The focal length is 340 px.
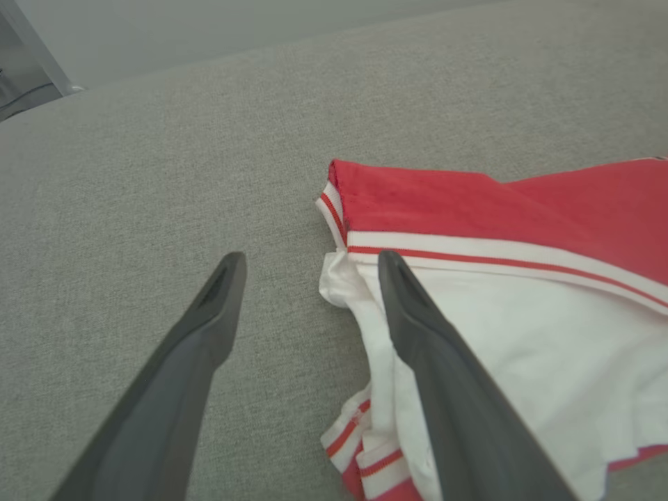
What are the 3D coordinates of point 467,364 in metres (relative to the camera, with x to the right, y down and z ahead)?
(0.026, 0.023, 0.070)

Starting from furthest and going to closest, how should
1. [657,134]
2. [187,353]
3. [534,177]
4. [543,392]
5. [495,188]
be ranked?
[657,134]
[534,177]
[495,188]
[543,392]
[187,353]

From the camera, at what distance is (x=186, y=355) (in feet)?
0.224

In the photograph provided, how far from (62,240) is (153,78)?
19.6 cm

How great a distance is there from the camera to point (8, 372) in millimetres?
169

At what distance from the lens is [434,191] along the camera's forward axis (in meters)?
0.186

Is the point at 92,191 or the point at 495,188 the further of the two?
the point at 92,191

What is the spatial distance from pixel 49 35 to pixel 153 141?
1.414ft

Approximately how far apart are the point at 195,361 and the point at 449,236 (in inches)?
5.61

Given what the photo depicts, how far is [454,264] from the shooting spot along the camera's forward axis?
0.172m

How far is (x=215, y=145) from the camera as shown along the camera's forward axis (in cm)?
24.8

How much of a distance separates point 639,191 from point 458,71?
0.157m

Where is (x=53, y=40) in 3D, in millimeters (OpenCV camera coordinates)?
(-437, -330, 460)

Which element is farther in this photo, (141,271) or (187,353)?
(141,271)

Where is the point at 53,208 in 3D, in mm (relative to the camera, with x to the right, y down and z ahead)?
(-207, -31, 226)

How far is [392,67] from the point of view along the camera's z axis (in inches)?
11.45

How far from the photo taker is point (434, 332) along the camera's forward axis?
77 millimetres

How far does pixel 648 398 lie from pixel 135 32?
68.6 cm

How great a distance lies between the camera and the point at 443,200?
0.184 meters

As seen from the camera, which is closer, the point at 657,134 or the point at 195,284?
the point at 195,284

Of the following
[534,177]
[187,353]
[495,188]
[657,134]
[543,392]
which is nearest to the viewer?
[187,353]

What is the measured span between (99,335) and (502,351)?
20.4 centimetres

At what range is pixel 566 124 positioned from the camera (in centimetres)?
24.5
